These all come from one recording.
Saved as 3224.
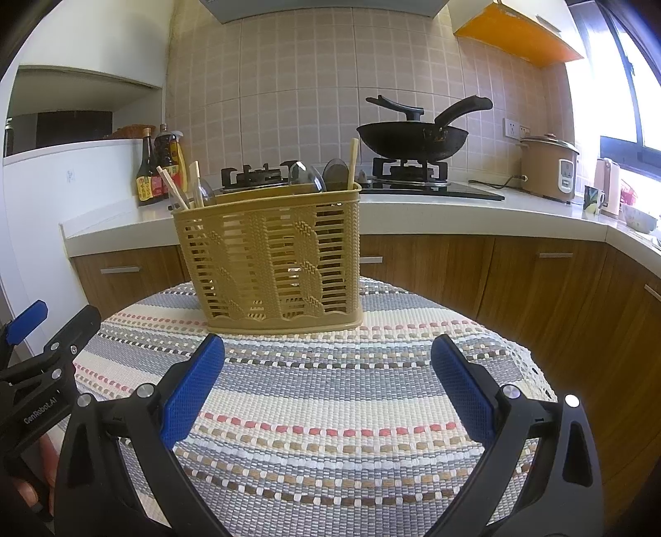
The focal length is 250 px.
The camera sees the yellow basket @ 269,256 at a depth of 22.7 centimetres.
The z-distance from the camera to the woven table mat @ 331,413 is 17.4 centimetres.
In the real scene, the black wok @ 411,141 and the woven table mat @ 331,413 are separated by 56.8 centimetres, point to point.
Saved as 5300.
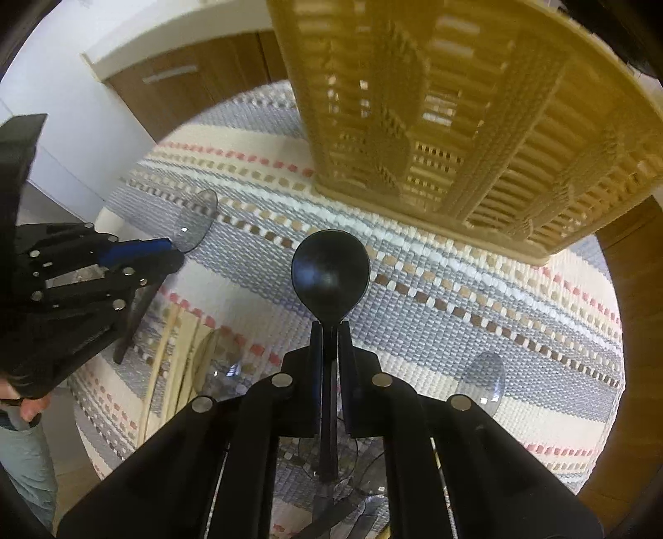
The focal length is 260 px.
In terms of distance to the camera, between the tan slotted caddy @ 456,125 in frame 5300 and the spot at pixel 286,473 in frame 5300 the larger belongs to the spot at pixel 286,473 in frame 5300.
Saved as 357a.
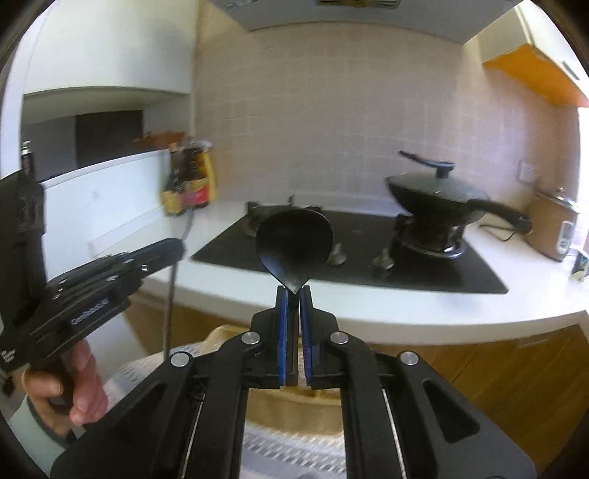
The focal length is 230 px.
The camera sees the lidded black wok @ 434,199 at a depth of 40.4 centimetres.
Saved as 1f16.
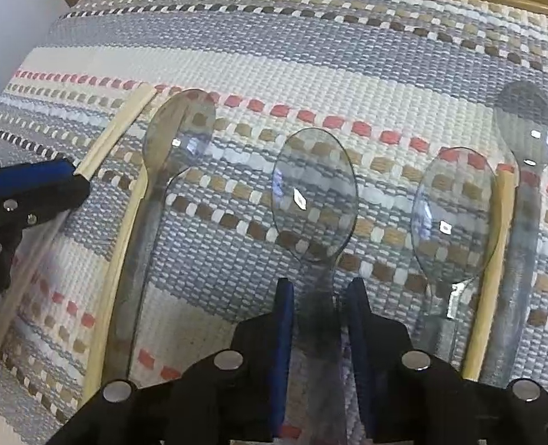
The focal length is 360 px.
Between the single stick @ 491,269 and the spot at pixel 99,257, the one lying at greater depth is the spot at pixel 99,257.
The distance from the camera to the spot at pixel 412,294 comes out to 12.3 centimetres.
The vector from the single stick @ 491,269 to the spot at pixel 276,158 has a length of 9.8 centimetres.
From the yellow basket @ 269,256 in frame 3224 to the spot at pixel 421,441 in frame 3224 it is 19.9 centimetres.
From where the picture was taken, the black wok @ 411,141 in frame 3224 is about 51.8 centimetres away.
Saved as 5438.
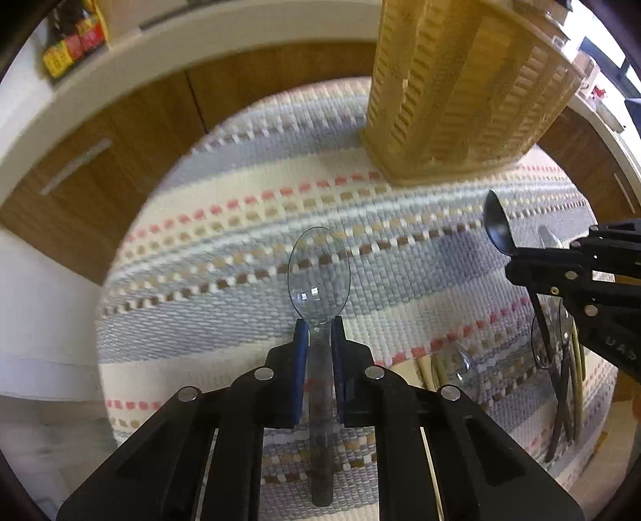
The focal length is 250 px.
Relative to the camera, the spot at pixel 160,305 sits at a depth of 13.6 centimetres.
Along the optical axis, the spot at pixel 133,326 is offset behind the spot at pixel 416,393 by 5.7 centimetres.
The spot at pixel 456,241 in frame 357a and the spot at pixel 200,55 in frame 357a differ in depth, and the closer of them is the spot at pixel 456,241 in frame 357a.
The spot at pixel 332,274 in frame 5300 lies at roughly 11.5 centimetres from the camera.
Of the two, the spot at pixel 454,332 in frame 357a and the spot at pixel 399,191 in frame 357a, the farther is the spot at pixel 399,191 in frame 357a.
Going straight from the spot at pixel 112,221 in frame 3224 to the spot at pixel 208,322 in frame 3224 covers 46.7 centimetres.
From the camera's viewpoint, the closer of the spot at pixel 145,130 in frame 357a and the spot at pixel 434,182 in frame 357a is the spot at pixel 434,182 in frame 357a.
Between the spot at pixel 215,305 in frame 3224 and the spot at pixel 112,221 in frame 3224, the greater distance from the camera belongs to the spot at pixel 112,221 in frame 3224.
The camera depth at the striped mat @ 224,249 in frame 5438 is 14.9 centimetres.
